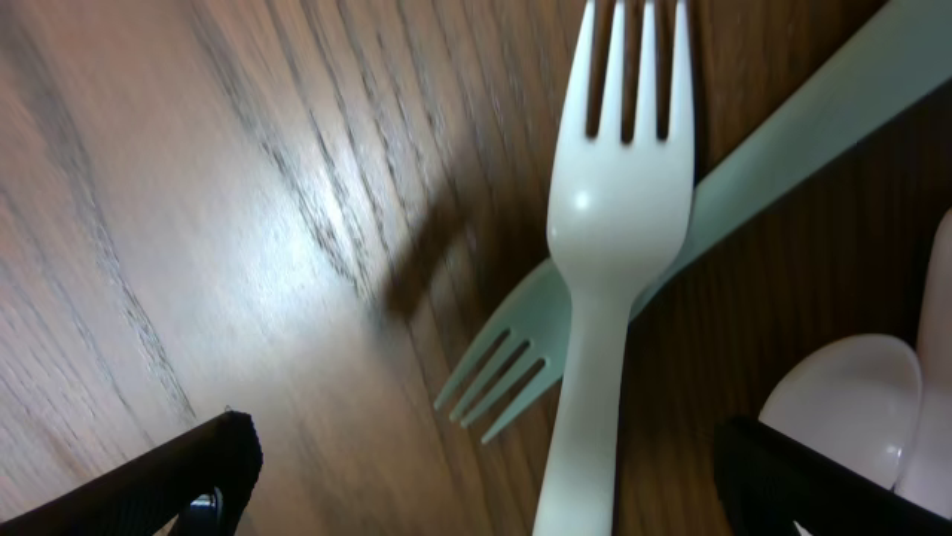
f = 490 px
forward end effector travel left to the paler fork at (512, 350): 2.6 cm.
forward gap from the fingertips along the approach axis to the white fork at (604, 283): 1.7 cm.
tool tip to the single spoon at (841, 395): 8.5 cm.
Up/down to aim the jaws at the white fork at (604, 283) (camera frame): Up.
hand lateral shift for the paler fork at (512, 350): Right: 0.9 cm.
